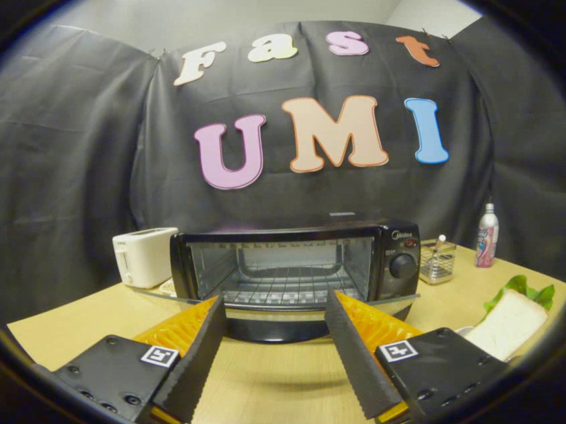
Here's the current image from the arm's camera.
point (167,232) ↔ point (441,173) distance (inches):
39.0
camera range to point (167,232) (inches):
24.0
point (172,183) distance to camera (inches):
32.7
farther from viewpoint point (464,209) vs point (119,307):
point (464,209)
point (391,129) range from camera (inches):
26.6
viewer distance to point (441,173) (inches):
26.0
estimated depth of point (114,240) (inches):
18.4
